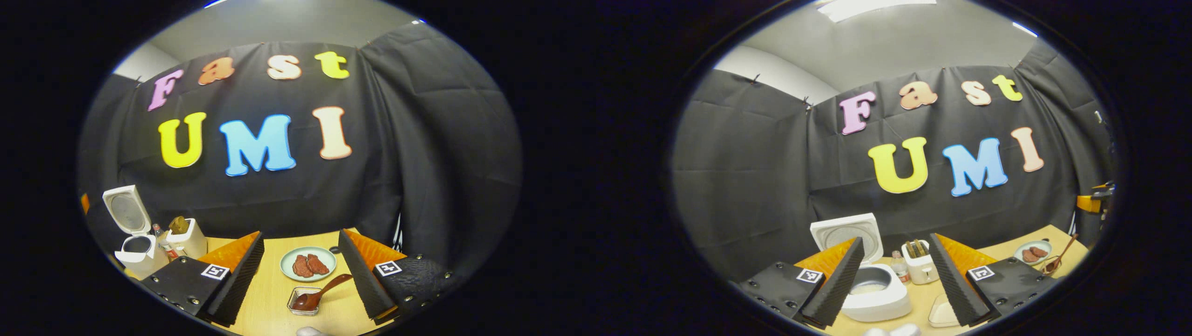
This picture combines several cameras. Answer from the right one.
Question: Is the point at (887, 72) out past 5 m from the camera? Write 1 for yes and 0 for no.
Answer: 0

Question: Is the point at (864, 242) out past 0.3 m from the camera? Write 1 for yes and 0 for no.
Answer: 1

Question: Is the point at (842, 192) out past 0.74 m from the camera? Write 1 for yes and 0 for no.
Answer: 1

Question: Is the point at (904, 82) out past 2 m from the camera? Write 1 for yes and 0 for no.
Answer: 0

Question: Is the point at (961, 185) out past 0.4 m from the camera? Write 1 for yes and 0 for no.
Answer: 1

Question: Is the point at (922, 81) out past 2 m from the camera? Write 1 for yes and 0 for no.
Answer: 0

